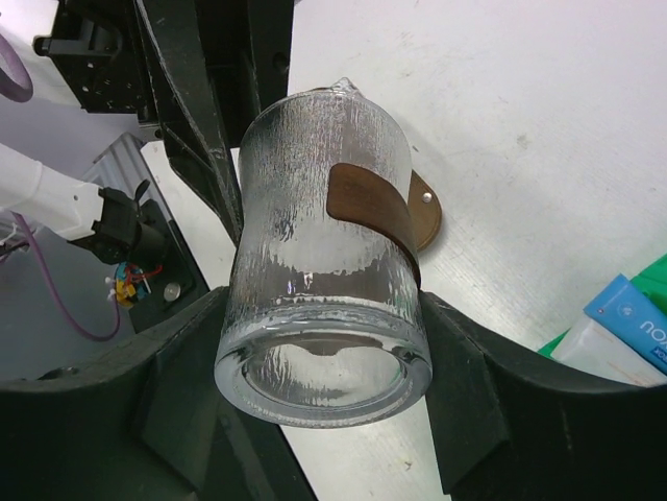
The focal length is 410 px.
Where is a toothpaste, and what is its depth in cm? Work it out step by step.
Position in the image: (621, 308)
Edges: (624, 342), (656, 307)
Size in pixels = √((656 - 624)² + (342 - 307)²) = 47 px
Physical size ≈ 3.9 cm
Distance = focal length × physical size / size in pixels = 410 × 3.9 / 47 = 34.0 cm
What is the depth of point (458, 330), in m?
0.103
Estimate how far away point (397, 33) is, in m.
0.616
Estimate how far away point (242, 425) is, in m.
0.509
